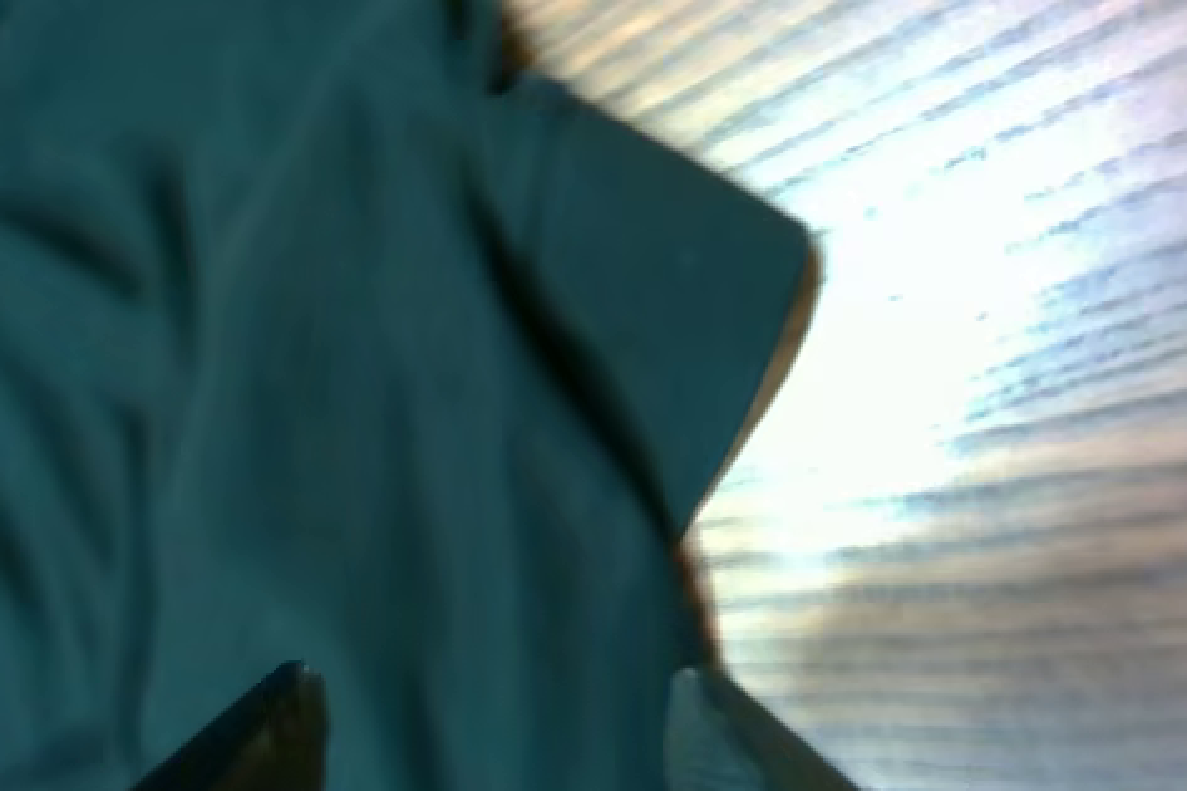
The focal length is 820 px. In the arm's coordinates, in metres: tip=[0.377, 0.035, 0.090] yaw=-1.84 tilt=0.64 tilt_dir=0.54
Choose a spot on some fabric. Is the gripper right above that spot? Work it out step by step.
Fabric: at (277, 387)
Going straight down, the gripper lands at: (705, 565)
Gap right in the image ~ -0.114 m
Gap up in the image ~ 0.039 m
Image right, in the arm's axes = (cos(yaw), sin(yaw)) = (cos(-1.84), sin(-1.84)) = (-0.266, -0.964)
Image up, in the arm's axes = (-sin(yaw), cos(yaw)) = (0.964, -0.266)
Move = gap right * image right + gap up * image up = -0.114 * (-0.266, -0.964) + 0.039 * (0.964, -0.266) = (0.068, 0.100) m
Goal = tip + move = (0.377, 0.035) + (0.068, 0.100) = (0.445, 0.135) m
Distance to move = sqrt(0.068**2 + 0.100**2) = 0.121 m
Lined up (within 0.02 m)? 0.121 >= 0.02, so no
